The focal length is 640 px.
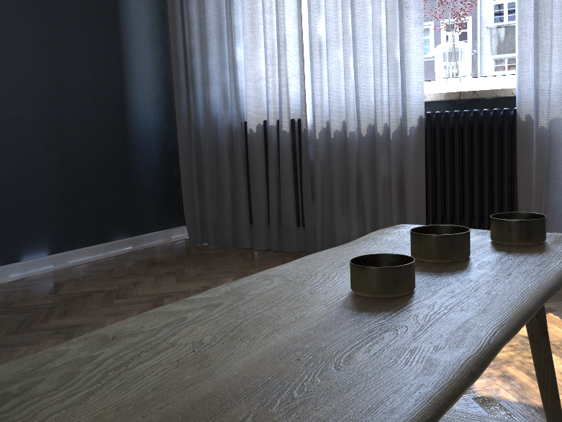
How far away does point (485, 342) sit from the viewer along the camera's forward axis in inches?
18.4

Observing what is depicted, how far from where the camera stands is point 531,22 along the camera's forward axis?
8.75ft

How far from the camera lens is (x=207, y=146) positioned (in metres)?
3.82

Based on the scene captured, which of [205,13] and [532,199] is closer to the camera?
[532,199]

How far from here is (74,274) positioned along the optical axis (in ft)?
10.9

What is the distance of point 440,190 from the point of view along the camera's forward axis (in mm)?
3040

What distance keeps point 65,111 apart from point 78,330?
5.11 ft

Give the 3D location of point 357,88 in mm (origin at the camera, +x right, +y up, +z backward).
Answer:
(382, 608, -3146)

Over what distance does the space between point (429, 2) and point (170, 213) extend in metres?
2.06

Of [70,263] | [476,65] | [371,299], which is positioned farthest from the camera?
[70,263]

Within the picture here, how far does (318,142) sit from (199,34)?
1.02 meters

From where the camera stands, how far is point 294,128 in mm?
3482

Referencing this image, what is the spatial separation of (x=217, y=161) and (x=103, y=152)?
25.7 inches

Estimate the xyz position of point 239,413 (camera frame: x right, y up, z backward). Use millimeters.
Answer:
(-24, -117, -370)

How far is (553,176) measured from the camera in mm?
2709

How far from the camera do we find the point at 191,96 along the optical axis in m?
3.85

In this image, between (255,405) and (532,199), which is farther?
(532,199)

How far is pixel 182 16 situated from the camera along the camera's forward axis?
3.80m

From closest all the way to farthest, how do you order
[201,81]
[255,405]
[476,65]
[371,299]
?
[255,405]
[371,299]
[476,65]
[201,81]

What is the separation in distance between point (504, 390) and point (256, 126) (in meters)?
2.28

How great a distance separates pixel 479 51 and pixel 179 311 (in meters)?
2.97

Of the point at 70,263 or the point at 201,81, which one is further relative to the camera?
the point at 201,81

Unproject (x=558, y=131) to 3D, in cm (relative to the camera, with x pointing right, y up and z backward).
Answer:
(119, 34, -267)
